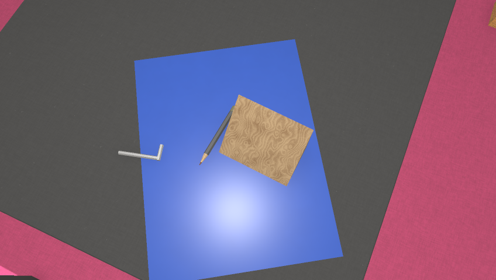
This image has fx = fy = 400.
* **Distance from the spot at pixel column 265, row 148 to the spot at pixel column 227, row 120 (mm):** 101
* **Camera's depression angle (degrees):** 71
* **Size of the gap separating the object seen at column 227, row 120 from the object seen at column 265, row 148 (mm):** 11
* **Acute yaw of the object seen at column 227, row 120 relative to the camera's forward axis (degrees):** 29
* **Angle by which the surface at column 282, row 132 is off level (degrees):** 48
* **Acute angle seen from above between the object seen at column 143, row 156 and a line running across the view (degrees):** 9
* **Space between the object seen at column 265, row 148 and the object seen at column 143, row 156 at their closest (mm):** 105
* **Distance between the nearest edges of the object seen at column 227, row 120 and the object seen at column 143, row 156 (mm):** 74
